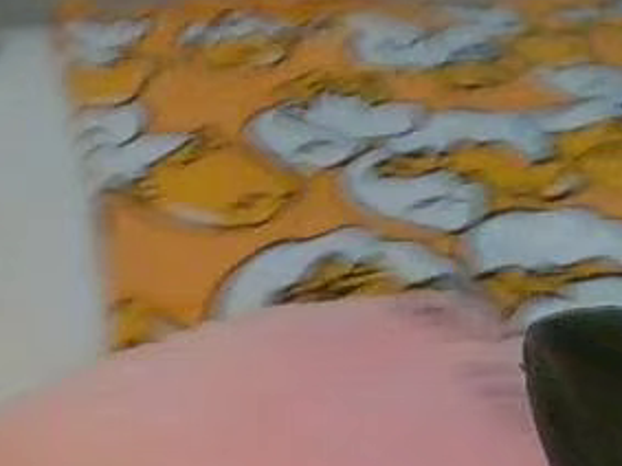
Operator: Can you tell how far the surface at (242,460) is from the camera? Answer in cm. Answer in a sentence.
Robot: It's about 26.0 cm away.
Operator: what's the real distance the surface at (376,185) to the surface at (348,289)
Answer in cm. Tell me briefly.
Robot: 15.9 cm
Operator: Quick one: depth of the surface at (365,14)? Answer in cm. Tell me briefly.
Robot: Looks like 111.6 cm.
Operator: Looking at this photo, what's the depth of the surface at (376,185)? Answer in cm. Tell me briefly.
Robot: Looks like 72.2 cm.
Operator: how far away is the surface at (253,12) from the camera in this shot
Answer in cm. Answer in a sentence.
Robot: I'd say 108.7 cm.
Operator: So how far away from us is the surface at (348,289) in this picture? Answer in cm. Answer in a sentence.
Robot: It's about 58.3 cm away.
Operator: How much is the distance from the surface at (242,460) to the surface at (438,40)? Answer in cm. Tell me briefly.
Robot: 84.5 cm or so.
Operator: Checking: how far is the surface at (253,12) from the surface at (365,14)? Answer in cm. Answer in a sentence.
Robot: They're about 13.7 cm apart.
